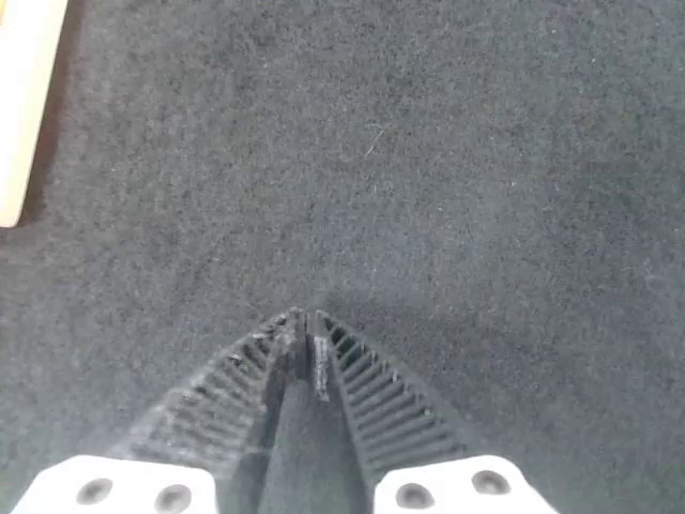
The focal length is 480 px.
**Estimate depth: the spot at (94, 71).
1) 13.8 cm 2) 9.3 cm 3) 20.6 cm**
1)

**Estimate the distance from the camera to the spot at (376, 235).
1) 131.2 cm 2) 62.8 cm 3) 14.4 cm 4) 30.1 cm**
3)

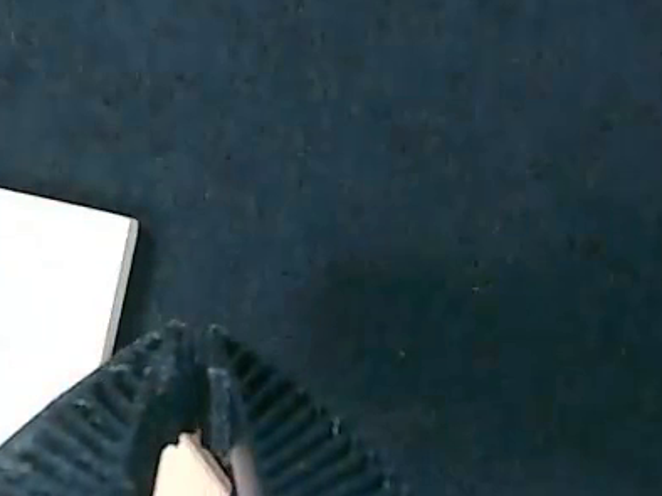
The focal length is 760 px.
**Estimate depth: the spot at (360, 463).
1) 2.9 cm 2) 1.5 cm 3) 5.4 cm 4) 10.0 cm**
4)

**Estimate the distance from the camera to the spot at (469, 91).
1) 8.5 cm 2) 16.0 cm**
2)

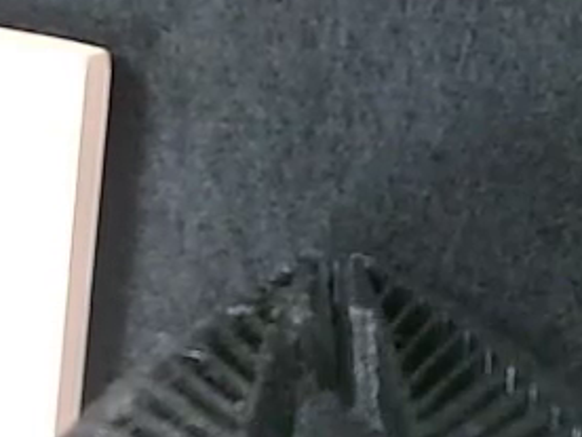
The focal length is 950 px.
**Estimate depth: the spot at (528, 393).
1) 9.9 cm 2) 20.1 cm**
1)

**Estimate the distance from the camera to the spot at (228, 153).
1) 20.7 cm 2) 7.3 cm 3) 12.2 cm**
3)

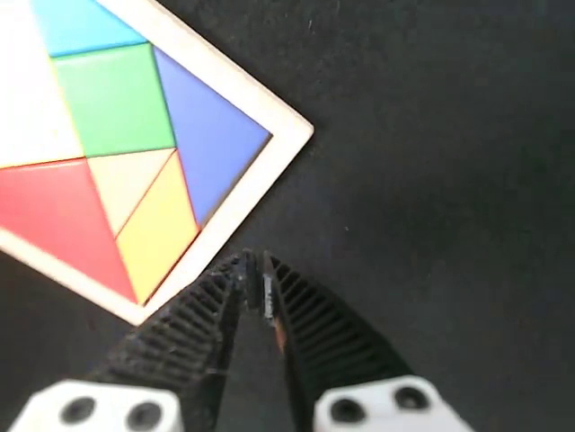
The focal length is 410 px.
**Estimate depth: the spot at (388, 213).
1) 9.5 cm 2) 5.2 cm 3) 17.2 cm 4) 2.9 cm**
3)

**Estimate the distance from the camera to the spot at (342, 121).
1) 39.0 cm 2) 15.7 cm 3) 24.7 cm**
2)

